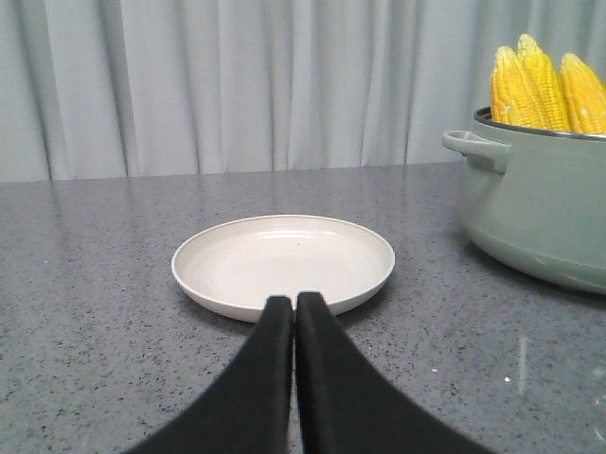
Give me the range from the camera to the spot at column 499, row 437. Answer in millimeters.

258

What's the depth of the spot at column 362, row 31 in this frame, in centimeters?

77.7

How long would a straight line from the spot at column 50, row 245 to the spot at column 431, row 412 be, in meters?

0.440

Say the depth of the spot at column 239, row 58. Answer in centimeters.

76.3

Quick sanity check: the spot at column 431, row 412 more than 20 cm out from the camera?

Yes.

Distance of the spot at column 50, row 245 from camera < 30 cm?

No.

